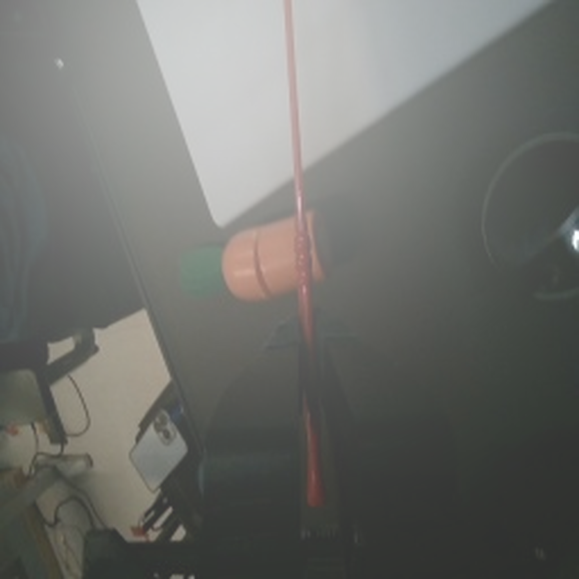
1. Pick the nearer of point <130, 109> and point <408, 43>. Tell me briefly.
That would be point <408, 43>.
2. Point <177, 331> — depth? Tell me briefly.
I'd estimate 0.327 m.
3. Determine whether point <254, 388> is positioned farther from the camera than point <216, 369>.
no
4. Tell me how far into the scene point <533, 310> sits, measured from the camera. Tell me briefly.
It's about 0.193 m away.
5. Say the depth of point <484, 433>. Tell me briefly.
It's roughly 0.220 m from the lens.
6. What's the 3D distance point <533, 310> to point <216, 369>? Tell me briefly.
Around 0.238 m, point to point.
